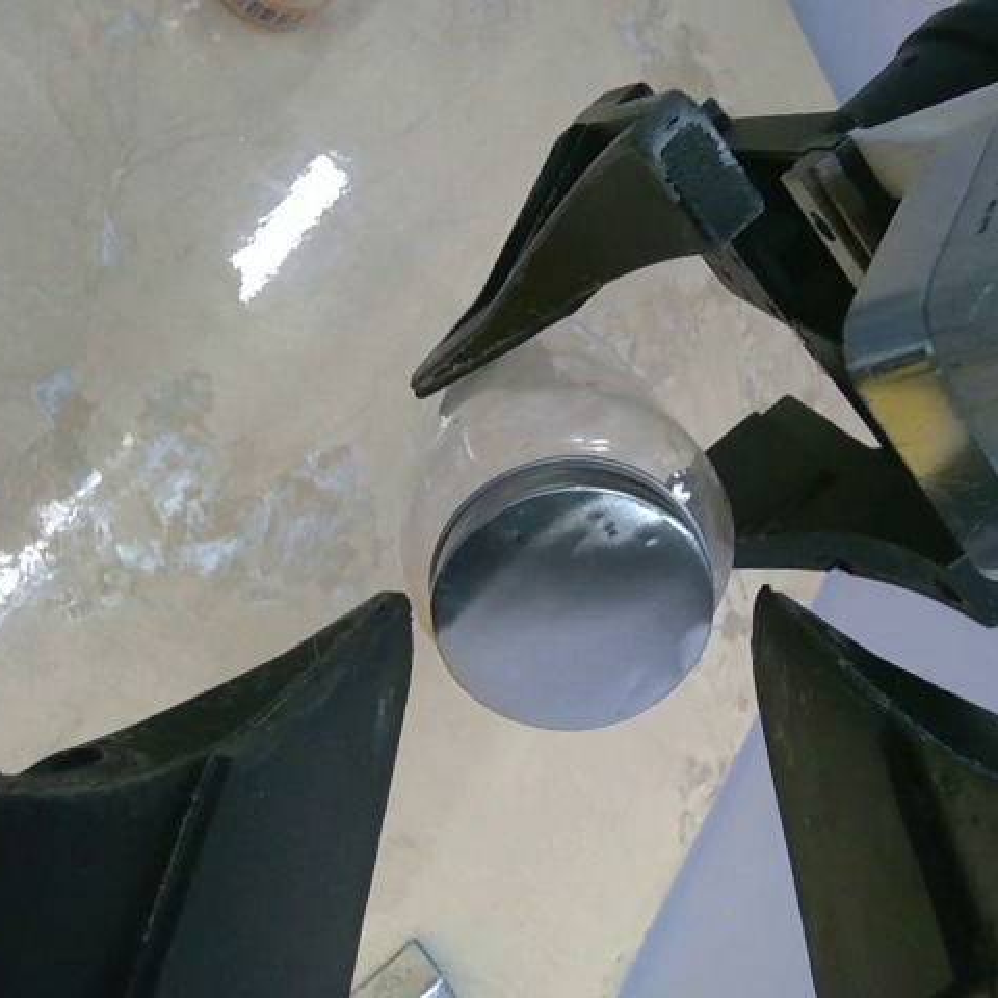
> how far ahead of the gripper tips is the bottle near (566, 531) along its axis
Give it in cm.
0.8 centimeters
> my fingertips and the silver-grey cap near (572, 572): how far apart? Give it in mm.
7 millimeters
